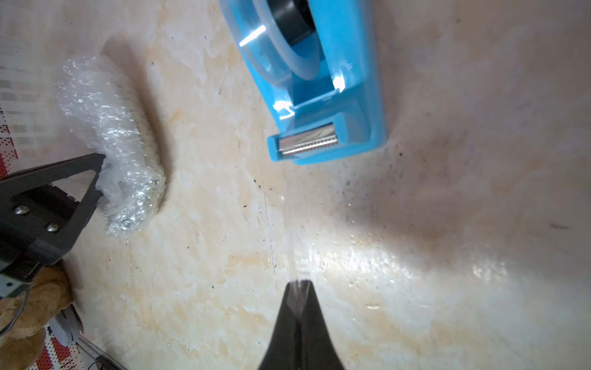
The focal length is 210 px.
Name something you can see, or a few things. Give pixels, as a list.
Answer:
- clear glossy strip [292,250]

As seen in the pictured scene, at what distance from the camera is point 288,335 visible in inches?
2.71

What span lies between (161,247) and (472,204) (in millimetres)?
286

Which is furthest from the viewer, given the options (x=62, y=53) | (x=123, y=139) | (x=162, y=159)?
(x=62, y=53)

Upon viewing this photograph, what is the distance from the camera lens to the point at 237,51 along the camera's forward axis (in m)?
0.141

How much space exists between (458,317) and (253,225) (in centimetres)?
13.3

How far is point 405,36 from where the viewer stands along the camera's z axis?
0.095 metres

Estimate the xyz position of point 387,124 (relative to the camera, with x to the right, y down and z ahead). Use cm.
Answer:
(4.7, -2.7, 10.4)

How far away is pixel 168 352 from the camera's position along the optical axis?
28.7 cm

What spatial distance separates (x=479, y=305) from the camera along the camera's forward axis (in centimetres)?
9.9

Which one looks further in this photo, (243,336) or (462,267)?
(243,336)

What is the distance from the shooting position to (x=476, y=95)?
8.7 centimetres

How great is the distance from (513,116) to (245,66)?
0.143 meters

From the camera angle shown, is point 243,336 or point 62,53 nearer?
point 243,336

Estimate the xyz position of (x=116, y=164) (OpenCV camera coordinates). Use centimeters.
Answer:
(-15.8, -1.5, 18.2)

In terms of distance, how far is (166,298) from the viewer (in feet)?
0.843

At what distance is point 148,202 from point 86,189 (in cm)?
6.9

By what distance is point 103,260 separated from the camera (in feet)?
1.124
